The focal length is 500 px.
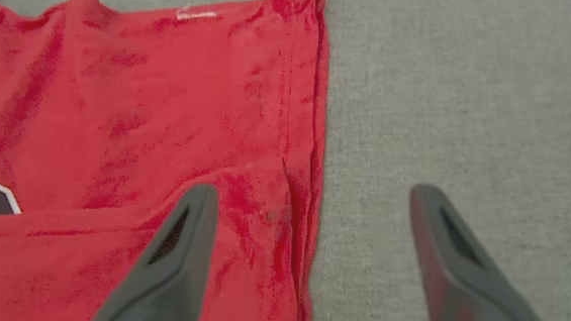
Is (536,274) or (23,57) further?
(23,57)

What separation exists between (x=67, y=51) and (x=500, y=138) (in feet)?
0.807

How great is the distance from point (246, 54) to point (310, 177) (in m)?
0.091

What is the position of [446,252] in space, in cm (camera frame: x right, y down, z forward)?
(2.8, 1.6, 8.6)

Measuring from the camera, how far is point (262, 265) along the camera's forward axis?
200 mm

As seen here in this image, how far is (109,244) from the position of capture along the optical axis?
0.707 feet

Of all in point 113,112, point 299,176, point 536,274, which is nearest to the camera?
point 536,274

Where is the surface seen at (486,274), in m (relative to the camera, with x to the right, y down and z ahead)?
(0.033, 0.019, 0.081)

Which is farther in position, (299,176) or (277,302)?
(299,176)

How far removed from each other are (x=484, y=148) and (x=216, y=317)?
0.138 meters

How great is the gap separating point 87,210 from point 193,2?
0.159 meters

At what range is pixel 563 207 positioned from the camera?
0.202m

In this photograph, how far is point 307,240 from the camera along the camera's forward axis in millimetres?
208

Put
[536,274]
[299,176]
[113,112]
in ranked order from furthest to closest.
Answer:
[113,112] > [299,176] > [536,274]

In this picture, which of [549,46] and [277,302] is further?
[549,46]

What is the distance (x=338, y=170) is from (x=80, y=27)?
176mm

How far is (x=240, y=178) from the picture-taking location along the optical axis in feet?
0.731

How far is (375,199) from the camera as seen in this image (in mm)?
216

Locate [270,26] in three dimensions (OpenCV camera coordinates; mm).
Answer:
(-8, -77, 287)

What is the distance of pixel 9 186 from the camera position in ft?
0.818

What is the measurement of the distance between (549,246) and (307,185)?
10.2 centimetres

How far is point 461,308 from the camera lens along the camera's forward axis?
7.9 centimetres

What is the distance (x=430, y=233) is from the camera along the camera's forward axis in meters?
0.092
